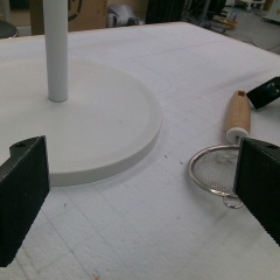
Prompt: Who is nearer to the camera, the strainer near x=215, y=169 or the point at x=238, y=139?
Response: strainer near x=215, y=169

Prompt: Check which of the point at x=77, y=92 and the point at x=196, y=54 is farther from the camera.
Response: point at x=196, y=54

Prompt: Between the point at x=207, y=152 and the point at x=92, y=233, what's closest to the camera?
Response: point at x=92, y=233

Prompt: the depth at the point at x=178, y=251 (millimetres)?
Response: 156

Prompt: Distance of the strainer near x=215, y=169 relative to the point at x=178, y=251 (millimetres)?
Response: 90

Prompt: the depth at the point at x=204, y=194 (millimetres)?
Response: 198

